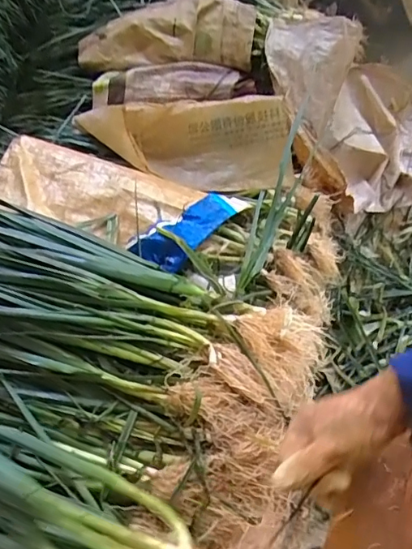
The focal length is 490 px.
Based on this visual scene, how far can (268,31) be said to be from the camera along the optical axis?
116.2 centimetres

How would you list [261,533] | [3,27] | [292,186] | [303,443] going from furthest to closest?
1. [3,27]
2. [292,186]
3. [261,533]
4. [303,443]

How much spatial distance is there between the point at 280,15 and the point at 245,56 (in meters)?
0.144

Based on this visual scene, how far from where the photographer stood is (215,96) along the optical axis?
120.8 cm

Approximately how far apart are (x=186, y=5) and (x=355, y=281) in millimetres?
795

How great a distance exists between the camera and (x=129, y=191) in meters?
0.900

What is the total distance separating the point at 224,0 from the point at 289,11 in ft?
0.571

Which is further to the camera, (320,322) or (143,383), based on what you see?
(320,322)

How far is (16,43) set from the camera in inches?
55.66

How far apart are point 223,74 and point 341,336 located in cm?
70.7

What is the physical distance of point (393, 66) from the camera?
153.7cm

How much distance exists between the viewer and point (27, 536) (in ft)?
1.736

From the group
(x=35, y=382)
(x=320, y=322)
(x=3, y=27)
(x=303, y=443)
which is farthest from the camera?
(x=3, y=27)

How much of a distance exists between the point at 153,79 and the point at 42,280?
68.5cm

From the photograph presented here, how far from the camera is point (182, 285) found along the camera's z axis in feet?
2.479

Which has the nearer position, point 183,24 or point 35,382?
point 35,382

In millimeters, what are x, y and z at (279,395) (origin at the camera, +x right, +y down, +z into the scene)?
(107, 177, 709)

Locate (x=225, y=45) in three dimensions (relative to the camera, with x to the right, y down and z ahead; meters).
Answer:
(0.047, -0.538, 1.192)

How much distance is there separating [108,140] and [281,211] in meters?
0.399

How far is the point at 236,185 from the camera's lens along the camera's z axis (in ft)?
3.356

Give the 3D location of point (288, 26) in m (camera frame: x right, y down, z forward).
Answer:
(0.193, -0.579, 1.185)

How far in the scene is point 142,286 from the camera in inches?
29.39

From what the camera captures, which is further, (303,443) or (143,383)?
(143,383)
